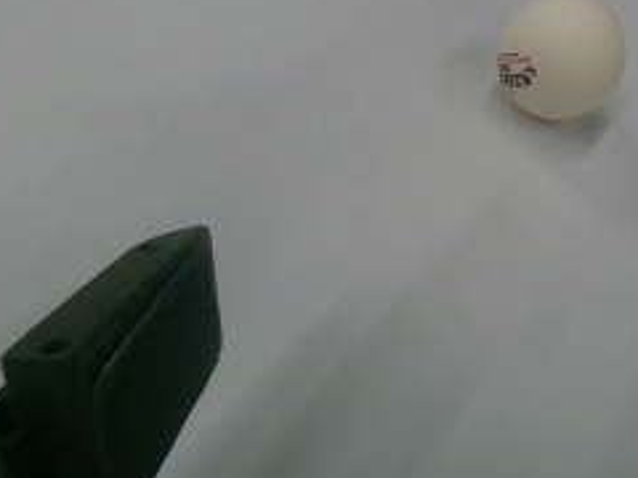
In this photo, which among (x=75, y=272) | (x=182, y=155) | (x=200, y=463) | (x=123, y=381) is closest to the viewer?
(x=123, y=381)

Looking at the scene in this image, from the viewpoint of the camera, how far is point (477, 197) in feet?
0.551

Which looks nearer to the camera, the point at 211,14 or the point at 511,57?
the point at 511,57

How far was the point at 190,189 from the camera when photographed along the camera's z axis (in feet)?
0.539

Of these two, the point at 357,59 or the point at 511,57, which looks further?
the point at 357,59

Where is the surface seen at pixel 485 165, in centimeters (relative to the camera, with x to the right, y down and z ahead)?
(5.2, -2.3, 17.4)

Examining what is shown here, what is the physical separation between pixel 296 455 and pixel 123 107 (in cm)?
11.3

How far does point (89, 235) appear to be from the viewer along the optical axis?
0.155 metres

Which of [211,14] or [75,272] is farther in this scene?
[211,14]

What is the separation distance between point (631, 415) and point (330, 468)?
0.242 ft

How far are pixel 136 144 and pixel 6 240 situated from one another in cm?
4.1

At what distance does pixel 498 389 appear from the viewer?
0.447 ft

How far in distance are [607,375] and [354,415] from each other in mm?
65

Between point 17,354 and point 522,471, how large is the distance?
10.7 centimetres

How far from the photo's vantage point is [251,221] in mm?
159

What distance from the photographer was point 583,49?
0.158 meters

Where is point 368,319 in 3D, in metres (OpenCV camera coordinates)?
(0.013, 0.020, 0.145)

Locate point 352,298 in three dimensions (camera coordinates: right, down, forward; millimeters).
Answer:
(9, 15, 148)

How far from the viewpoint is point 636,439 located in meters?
0.130

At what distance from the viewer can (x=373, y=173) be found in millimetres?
170

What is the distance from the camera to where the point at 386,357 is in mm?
140

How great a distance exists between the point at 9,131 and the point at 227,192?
6.3 cm

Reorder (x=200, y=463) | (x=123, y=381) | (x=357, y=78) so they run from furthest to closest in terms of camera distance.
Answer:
(x=357, y=78) → (x=200, y=463) → (x=123, y=381)
